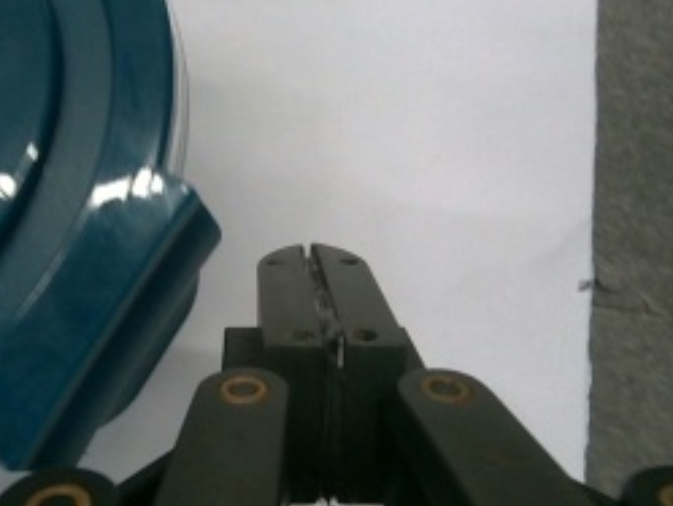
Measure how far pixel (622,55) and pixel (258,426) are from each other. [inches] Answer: It comes to 46.8 inches.
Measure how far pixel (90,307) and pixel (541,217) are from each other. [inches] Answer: It comes to 5.1 inches.
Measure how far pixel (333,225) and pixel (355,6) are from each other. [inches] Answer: It comes to 2.9 inches.
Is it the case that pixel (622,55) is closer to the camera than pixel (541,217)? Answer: no
